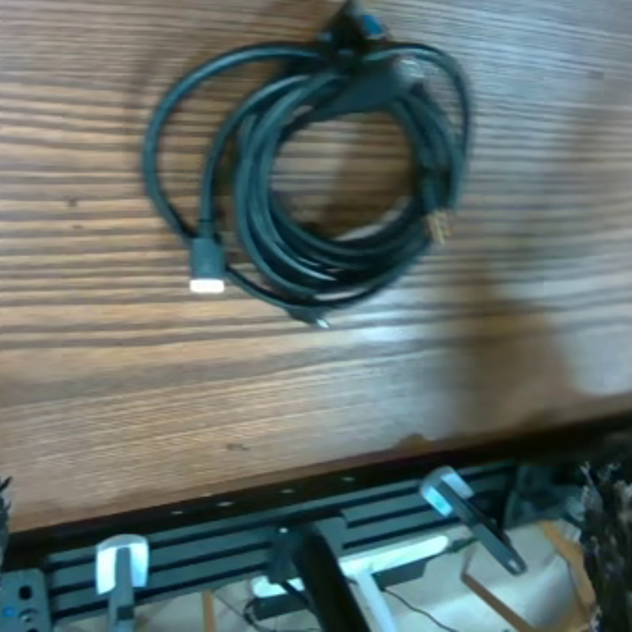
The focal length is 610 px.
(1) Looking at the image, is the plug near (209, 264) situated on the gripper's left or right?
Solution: left
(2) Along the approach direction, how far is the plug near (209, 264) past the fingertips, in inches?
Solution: 6.9 inches
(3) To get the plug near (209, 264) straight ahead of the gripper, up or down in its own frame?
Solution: down
